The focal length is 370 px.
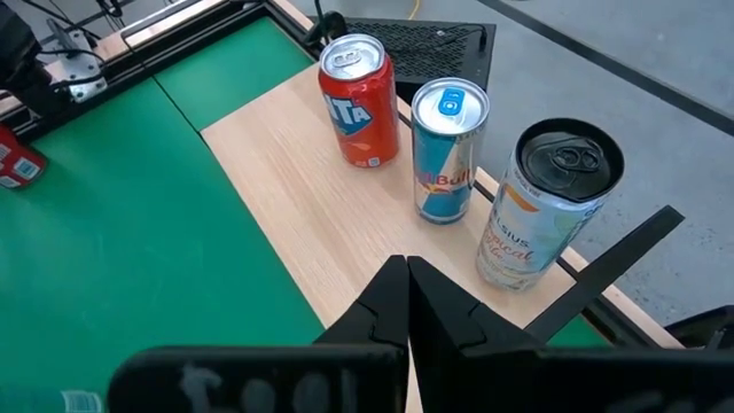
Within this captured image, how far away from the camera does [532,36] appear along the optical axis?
1.753m

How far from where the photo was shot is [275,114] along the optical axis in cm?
45.8

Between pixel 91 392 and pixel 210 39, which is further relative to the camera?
pixel 210 39

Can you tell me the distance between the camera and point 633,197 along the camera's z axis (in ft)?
4.048

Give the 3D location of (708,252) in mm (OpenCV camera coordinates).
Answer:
(1012, 132, 1098)

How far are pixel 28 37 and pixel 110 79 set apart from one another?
0.354 ft

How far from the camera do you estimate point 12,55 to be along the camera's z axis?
18.76 inches

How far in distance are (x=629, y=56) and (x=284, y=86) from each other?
1730mm

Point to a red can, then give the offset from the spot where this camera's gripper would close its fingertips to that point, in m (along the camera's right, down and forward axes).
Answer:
(360, 98), offset (-0.019, -0.111, 0.200)

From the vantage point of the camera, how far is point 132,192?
18.98 inches

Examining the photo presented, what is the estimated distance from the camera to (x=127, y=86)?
23.06 inches

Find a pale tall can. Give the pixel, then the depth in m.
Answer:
(545, 202), 0.193 m

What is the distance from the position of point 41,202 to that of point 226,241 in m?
0.286

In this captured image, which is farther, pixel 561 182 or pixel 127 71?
pixel 127 71

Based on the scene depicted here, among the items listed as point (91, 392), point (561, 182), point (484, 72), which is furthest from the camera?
point (484, 72)

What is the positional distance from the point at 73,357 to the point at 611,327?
52.8 centimetres

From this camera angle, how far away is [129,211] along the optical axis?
0.467 metres

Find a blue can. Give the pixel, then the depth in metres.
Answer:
[450,143], 0.250 metres

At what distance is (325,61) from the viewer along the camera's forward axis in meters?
0.310

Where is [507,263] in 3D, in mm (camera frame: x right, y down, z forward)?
(102, 40, 274)
